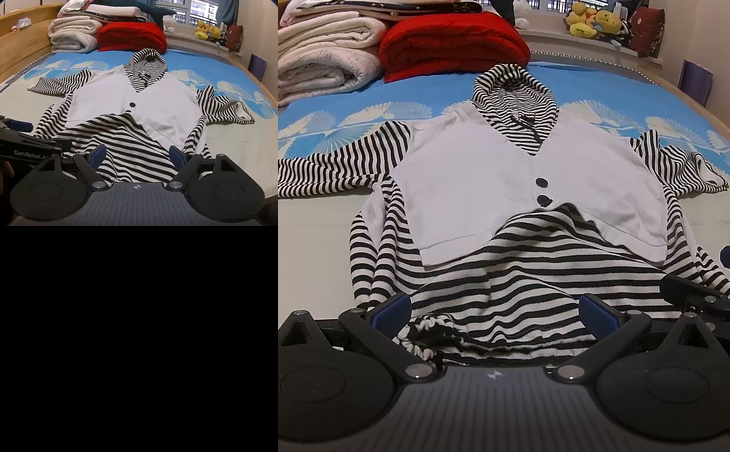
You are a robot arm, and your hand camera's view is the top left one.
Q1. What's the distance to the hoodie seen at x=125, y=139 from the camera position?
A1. 31.4 cm

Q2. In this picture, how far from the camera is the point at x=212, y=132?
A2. 36.5 cm

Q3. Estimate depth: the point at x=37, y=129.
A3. 27.4 cm

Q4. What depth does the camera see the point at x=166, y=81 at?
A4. 57.9 cm

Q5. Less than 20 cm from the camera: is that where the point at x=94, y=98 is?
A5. Nope

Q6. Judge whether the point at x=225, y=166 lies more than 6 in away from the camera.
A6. Nope

